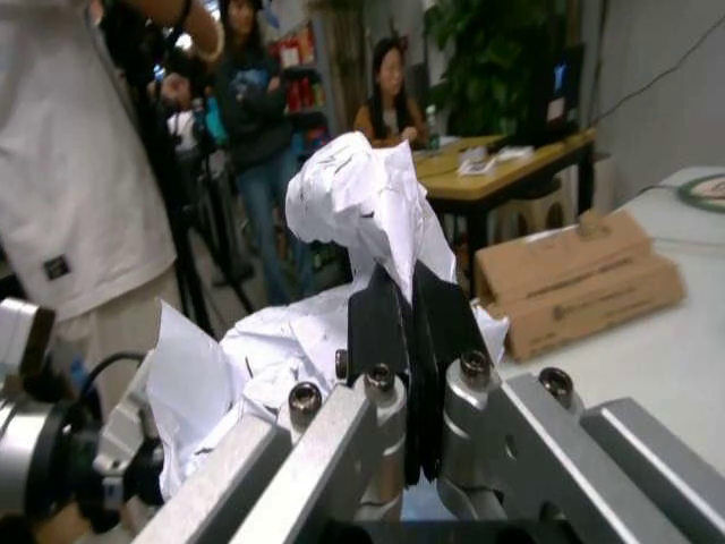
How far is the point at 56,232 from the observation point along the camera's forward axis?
2.130ft

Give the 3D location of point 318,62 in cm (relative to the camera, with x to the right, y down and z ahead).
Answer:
(-29.8, -113.3, 265.9)

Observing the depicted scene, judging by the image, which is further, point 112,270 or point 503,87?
point 503,87

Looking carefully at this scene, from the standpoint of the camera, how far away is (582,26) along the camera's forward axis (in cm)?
229.9

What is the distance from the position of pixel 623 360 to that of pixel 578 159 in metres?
1.367

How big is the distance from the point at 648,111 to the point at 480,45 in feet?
3.403

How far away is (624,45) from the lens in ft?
7.187

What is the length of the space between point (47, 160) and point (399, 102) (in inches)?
72.46

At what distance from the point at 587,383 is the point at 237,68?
7.505ft

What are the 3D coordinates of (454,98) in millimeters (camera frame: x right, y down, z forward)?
(685, -940, 2655)

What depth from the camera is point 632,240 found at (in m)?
0.434

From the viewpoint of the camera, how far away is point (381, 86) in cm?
209.9

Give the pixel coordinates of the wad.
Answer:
(363, 214)

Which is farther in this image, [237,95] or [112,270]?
[237,95]

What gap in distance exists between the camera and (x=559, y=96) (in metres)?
1.461

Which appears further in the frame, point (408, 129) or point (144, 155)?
point (408, 129)

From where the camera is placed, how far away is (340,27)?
11.627 ft

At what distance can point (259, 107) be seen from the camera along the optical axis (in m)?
2.183
